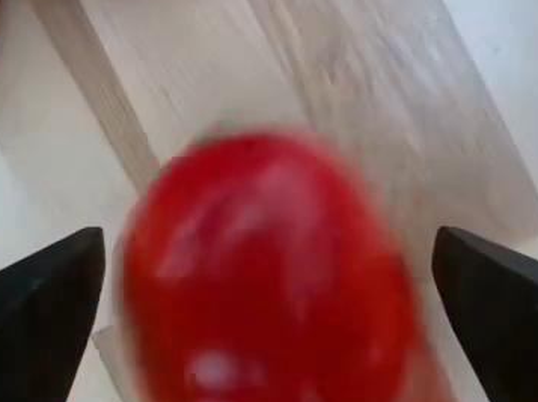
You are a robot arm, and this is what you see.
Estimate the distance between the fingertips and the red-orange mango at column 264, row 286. 1.0 cm
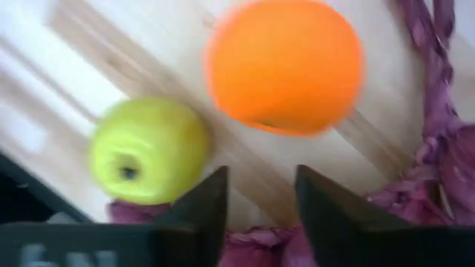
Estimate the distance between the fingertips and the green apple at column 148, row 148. 6.4 cm
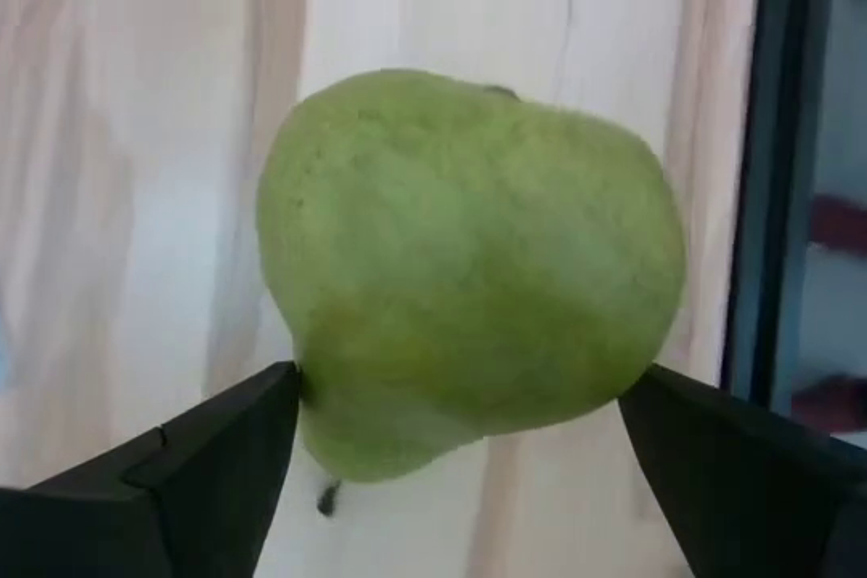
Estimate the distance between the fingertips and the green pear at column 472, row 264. 4.1 cm
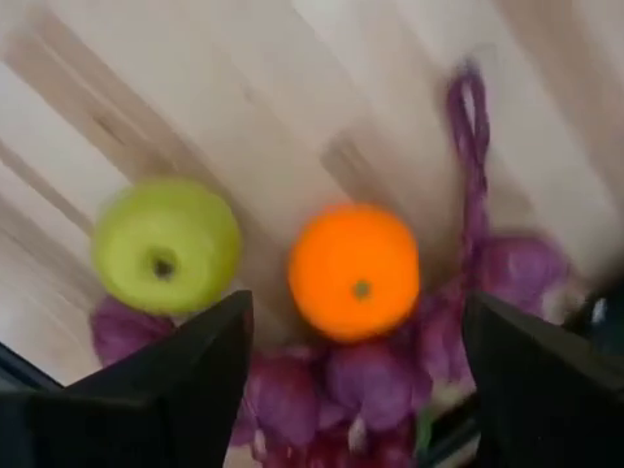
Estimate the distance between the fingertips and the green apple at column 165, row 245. 11.3 cm
